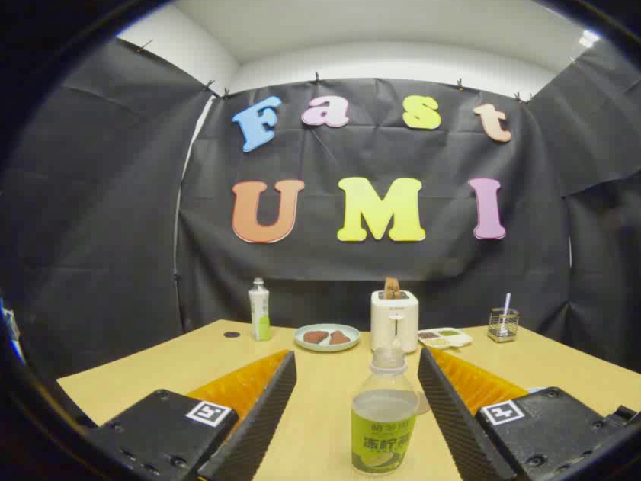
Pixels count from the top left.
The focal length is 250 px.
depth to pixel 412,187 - 84 cm.
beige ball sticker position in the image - No beige ball sticker in this image.
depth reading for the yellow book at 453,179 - Can't see any yellow book.
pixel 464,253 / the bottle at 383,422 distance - 80 cm.
